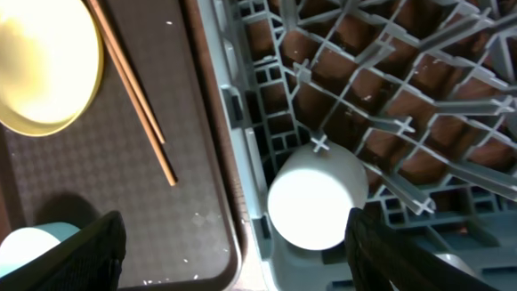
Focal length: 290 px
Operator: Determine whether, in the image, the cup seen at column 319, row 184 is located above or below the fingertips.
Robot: above
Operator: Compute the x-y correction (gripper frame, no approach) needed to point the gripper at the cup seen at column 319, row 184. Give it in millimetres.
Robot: right 57 mm, down 38 mm
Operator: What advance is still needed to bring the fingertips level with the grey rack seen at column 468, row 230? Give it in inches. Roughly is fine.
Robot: 5 in
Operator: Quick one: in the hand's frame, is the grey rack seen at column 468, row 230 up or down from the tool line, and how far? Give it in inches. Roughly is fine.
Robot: down 4 in
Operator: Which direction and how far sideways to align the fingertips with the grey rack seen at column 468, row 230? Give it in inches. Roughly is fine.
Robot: right 8 in
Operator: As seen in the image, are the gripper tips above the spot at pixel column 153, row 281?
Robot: yes
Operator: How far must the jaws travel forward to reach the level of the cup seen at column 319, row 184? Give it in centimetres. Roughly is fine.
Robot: 8 cm
